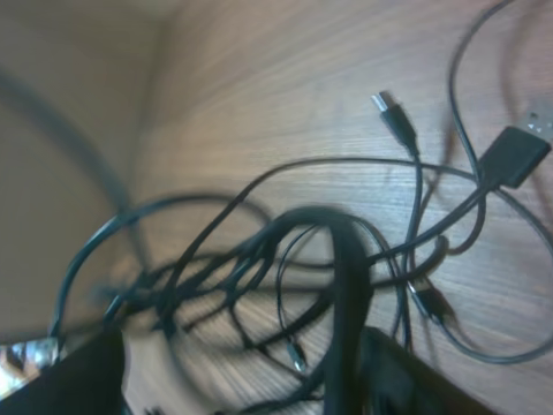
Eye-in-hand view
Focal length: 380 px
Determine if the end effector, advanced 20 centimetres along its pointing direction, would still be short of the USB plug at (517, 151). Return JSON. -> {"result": false}
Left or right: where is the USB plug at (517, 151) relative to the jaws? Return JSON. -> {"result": "right"}
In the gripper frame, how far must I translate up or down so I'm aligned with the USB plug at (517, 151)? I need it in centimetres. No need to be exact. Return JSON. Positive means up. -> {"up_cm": 1}
